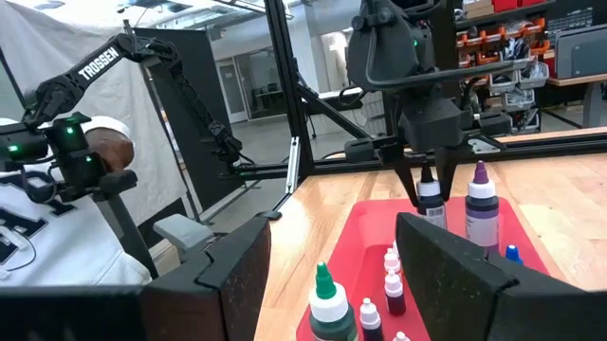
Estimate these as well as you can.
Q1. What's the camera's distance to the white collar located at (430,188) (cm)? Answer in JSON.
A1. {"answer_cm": 35.2}

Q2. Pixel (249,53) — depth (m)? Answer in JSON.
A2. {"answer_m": 3.745}

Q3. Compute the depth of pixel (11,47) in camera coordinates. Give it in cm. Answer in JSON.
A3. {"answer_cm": 116.3}

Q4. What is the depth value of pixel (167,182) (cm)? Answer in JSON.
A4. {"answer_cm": 181.5}

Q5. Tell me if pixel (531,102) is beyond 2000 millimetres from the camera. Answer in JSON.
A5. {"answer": false}

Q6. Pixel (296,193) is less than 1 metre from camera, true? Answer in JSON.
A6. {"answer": true}

